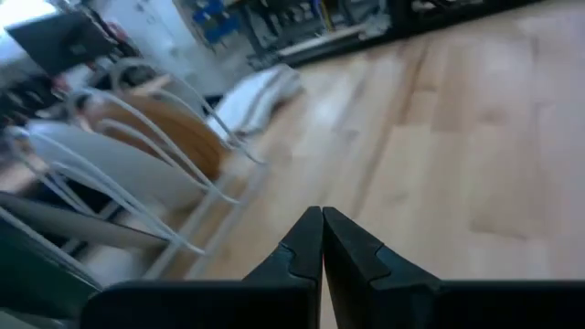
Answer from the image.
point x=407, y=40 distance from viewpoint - 532 millimetres.
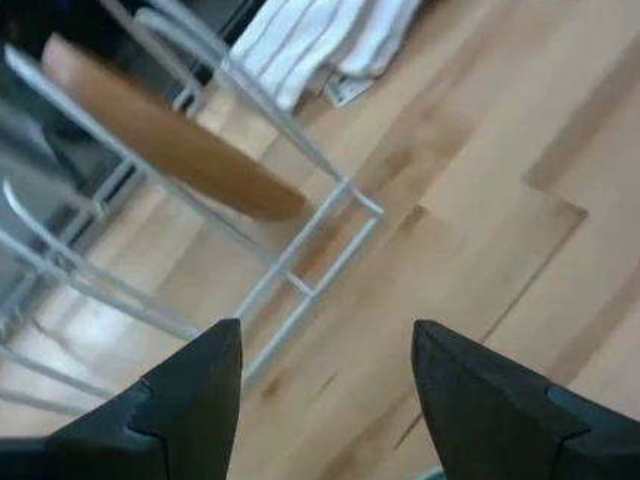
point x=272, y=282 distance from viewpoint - 346 millimetres.
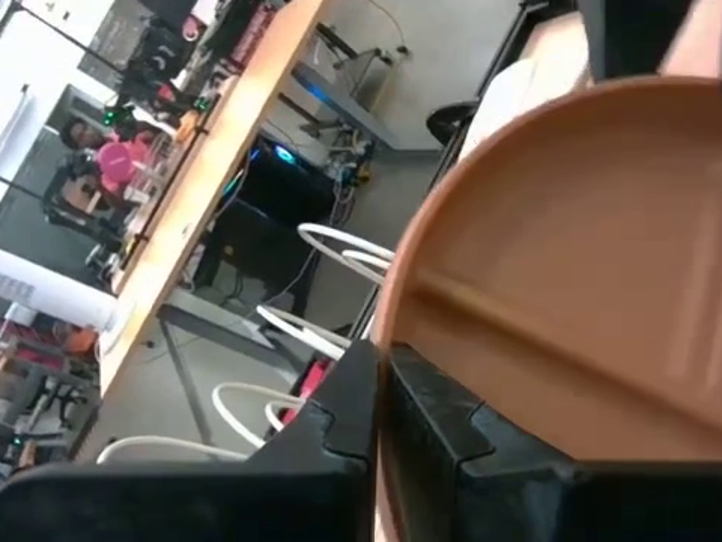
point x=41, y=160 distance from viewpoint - 2697 millimetres.
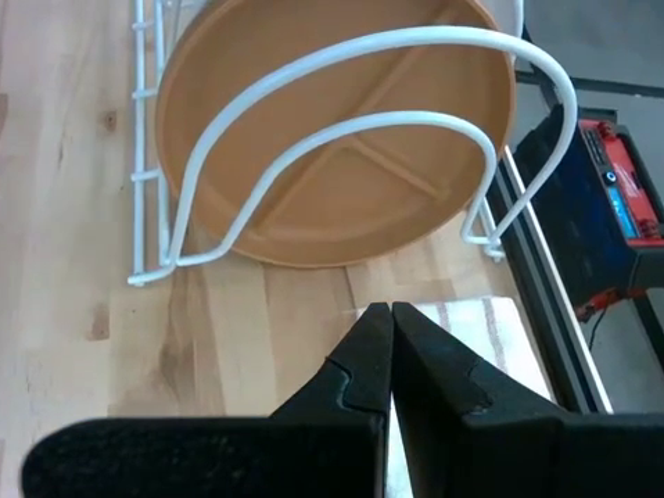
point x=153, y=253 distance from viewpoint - 283 millimetres.
